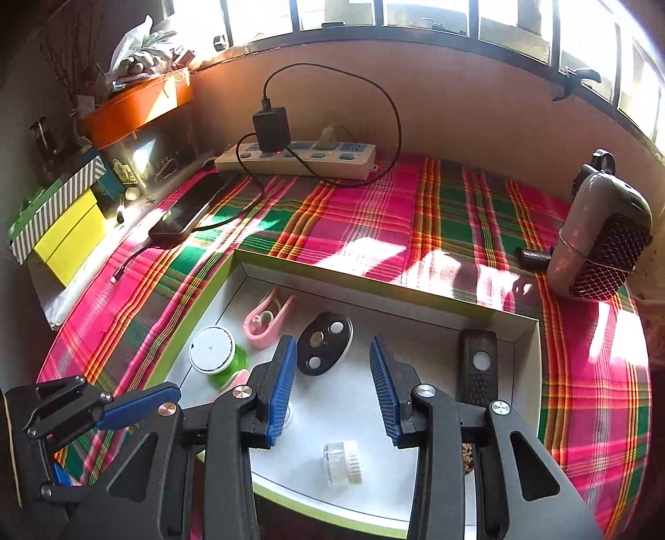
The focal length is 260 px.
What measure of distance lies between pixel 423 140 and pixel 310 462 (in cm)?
43.8

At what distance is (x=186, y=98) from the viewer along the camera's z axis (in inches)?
13.34

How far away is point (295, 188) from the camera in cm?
32.0

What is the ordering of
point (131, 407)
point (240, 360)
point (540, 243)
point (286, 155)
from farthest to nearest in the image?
point (286, 155) > point (540, 243) > point (240, 360) > point (131, 407)

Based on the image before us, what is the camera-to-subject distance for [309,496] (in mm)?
112

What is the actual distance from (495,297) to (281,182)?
29.7cm

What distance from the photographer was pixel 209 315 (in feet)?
0.604

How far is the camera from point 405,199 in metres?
0.290

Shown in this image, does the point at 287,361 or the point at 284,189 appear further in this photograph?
the point at 284,189

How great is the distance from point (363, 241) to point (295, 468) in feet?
0.657

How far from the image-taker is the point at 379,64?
27.7 cm

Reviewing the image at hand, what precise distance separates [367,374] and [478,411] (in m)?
0.099

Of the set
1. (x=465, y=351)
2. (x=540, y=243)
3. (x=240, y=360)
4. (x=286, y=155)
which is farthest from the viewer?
(x=286, y=155)

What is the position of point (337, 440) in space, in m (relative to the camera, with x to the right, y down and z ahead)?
(0.004, 0.100, 0.136)

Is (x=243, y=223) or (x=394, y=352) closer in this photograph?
(x=394, y=352)

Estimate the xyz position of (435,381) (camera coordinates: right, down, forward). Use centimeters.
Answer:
(7.1, 7.0, 15.3)

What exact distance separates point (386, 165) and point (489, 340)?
0.292 m

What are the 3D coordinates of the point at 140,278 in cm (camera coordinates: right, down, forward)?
(-22.4, -0.1, 24.1)

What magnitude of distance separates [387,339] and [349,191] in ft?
0.655

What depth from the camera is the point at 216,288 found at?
0.187 m

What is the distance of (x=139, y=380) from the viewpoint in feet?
0.537

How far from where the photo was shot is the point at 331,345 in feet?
0.510

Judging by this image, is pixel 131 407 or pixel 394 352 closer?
pixel 131 407
